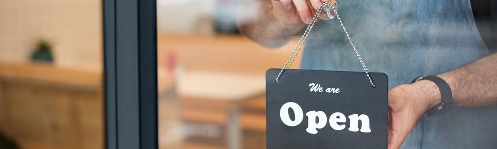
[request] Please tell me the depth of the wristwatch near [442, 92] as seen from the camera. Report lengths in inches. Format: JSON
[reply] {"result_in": 28.7}
